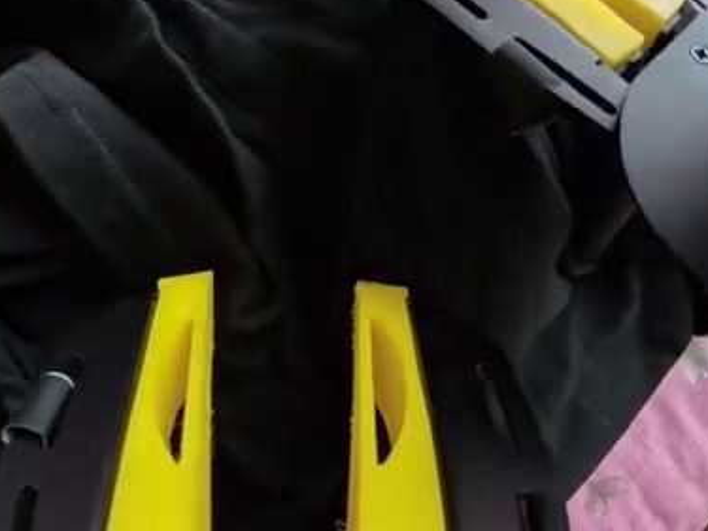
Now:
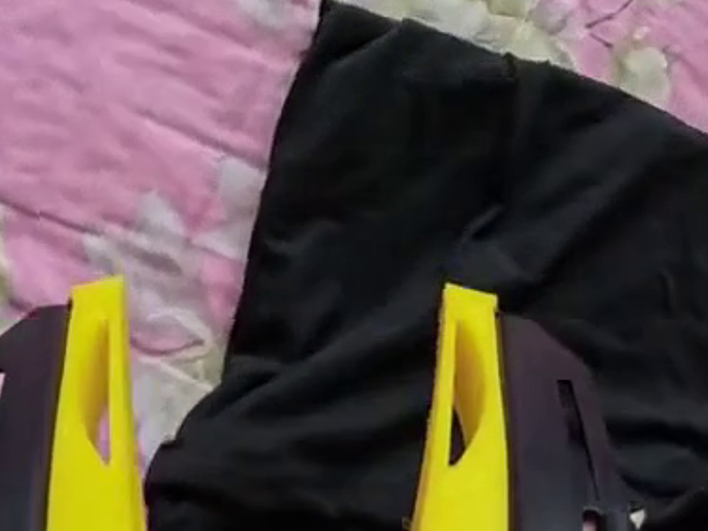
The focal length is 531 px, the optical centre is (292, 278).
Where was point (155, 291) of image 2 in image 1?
out of view
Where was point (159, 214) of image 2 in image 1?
out of view
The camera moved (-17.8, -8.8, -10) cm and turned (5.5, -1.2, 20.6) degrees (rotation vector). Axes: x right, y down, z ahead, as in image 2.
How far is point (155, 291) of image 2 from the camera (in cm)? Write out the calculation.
In image 1: out of view, so can't triangulate
Depth ≈ 34.0 cm
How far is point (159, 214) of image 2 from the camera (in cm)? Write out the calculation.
In image 1: out of view, so can't triangulate
Depth ≈ 34.0 cm
